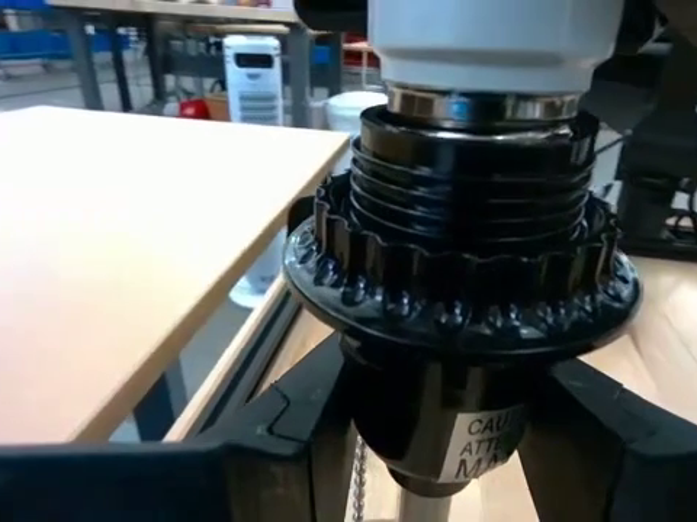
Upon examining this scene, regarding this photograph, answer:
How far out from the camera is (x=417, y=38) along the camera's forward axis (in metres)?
0.06

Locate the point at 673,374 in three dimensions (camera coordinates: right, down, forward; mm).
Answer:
(263, 92, 356)

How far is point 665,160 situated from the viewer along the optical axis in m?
0.52

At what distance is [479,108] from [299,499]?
0.06 meters

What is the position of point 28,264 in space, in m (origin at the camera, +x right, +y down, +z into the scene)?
(-0.309, 0.004, 0.480)

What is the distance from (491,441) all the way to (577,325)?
2.6 centimetres

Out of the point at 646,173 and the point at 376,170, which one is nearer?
the point at 376,170

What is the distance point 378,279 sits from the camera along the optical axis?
6.8 centimetres

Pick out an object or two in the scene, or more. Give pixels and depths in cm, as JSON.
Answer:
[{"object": "ribbed black socket", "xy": [465, 248], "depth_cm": 6.5}]

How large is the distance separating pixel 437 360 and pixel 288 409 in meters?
0.02

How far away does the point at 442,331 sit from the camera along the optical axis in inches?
2.44

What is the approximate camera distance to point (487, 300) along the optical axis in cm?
6.4

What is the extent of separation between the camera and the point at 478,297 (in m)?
0.06

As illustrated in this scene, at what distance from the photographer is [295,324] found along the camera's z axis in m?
0.40

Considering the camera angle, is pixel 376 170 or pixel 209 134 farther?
pixel 209 134

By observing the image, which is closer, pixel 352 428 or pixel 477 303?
pixel 477 303

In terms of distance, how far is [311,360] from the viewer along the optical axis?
86 millimetres

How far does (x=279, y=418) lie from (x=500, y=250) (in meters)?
0.04
